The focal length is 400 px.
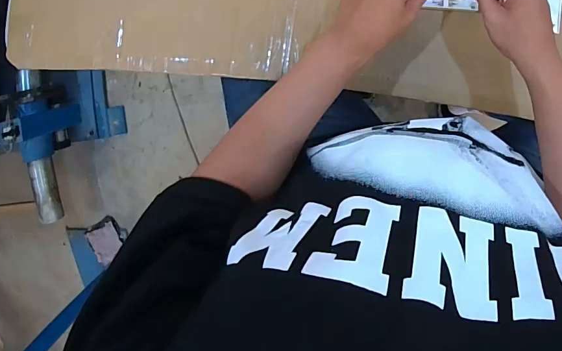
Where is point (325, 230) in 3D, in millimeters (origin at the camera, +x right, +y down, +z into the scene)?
(29, 36, 261)

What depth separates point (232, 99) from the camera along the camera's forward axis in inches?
23.72

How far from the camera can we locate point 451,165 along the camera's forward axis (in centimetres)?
30.3

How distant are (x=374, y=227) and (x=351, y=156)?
0.336 ft

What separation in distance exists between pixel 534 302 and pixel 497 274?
3.3cm

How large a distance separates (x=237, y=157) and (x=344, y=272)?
20.2 cm

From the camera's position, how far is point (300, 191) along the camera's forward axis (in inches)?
14.52

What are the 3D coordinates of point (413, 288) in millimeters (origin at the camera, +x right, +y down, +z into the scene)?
(72, 64, 207)

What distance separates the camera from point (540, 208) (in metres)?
0.280

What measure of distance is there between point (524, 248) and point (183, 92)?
4.092 ft

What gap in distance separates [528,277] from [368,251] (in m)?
0.104

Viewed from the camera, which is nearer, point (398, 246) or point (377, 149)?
point (398, 246)

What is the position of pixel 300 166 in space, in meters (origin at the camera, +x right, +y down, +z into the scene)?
(0.020, -0.009, 0.406)

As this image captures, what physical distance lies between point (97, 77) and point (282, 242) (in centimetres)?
136.3

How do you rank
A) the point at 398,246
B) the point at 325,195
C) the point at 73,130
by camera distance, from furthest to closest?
the point at 73,130 > the point at 325,195 > the point at 398,246

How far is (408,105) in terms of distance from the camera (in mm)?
1179

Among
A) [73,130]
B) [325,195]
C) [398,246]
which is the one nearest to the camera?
[398,246]

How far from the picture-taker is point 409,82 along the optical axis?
1.597 feet

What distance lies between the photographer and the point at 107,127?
1398 millimetres

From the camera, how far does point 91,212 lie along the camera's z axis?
1548 millimetres

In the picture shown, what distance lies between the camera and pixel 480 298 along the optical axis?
20.4 cm

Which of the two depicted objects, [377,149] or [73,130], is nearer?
[377,149]
